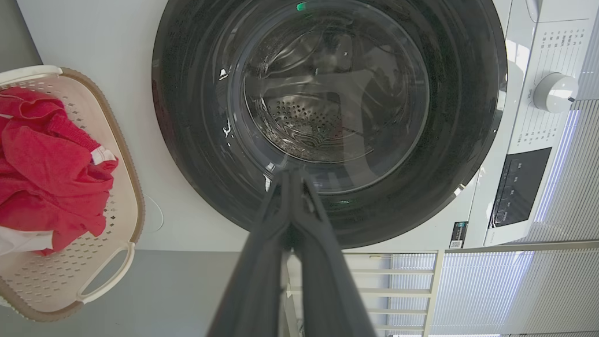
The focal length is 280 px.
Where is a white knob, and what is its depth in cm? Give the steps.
Pixel: (557, 92)
Opposite edges: (549, 112), (560, 73)
Size in the image = √((560 − 549)² + (112 − 73)²) = 41 px
Real size ≈ 4.8 cm
Distance from the camera = focal length × real size ÷ size in the image = 280 × 4.8 ÷ 41 = 32.8 cm
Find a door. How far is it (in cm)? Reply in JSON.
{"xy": [328, 81], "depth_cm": 40.9}
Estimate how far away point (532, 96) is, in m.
0.35
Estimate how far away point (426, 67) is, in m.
0.35
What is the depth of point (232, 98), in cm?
41.0
